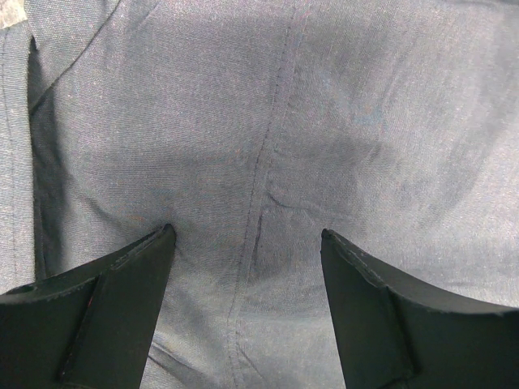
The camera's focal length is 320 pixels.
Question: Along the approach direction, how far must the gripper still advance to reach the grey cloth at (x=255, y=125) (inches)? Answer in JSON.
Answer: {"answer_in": 1.3}

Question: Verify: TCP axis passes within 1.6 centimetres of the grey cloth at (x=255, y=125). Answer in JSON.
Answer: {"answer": false}

